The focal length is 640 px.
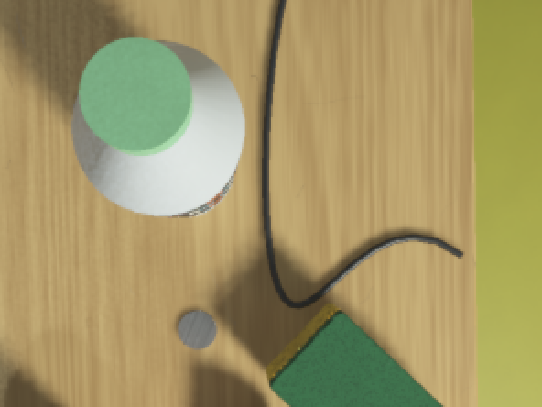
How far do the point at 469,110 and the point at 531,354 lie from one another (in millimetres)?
915

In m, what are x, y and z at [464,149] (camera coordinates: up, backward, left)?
(0.030, -0.382, -0.110)

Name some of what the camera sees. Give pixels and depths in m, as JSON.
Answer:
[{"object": "bottle", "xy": [149, 118], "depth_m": 0.170}, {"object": "sponge", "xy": [357, 398], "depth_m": 0.336}, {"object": "coin", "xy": [196, 329], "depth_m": 0.365}]

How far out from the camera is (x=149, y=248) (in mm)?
367

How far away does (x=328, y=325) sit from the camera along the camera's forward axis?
33.6cm

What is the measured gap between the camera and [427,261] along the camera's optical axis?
37.9cm

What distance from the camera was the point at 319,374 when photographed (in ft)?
1.100

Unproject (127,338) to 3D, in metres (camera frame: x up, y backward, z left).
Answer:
(-0.078, -0.364, 0.084)

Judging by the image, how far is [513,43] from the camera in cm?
118.0

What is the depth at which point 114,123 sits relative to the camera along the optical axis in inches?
6.68

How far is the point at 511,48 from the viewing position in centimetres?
117.9

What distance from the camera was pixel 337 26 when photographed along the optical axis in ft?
1.243
